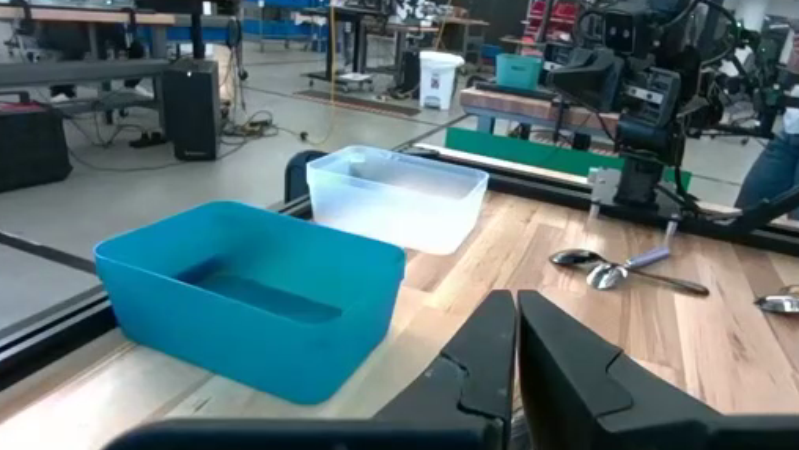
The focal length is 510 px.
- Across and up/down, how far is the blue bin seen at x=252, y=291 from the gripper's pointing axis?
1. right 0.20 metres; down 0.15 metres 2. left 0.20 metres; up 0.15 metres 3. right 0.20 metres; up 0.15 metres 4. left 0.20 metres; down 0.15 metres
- 4
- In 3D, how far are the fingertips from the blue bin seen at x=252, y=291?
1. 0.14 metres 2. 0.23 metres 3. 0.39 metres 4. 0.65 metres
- 3
